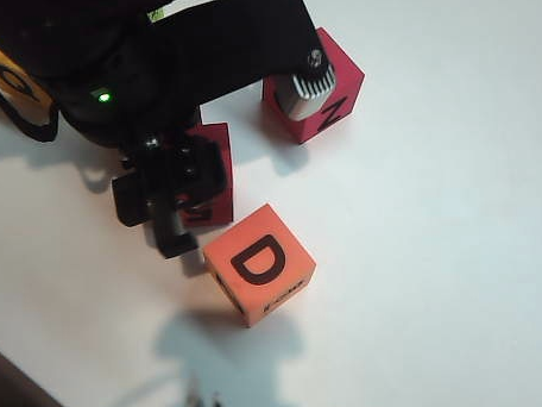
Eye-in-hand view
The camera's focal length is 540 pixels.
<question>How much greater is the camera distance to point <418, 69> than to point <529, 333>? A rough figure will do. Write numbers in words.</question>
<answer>Three inches</answer>
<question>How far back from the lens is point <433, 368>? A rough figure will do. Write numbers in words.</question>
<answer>Fourteen inches</answer>
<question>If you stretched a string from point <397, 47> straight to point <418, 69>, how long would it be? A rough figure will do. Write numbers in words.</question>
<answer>One inch</answer>
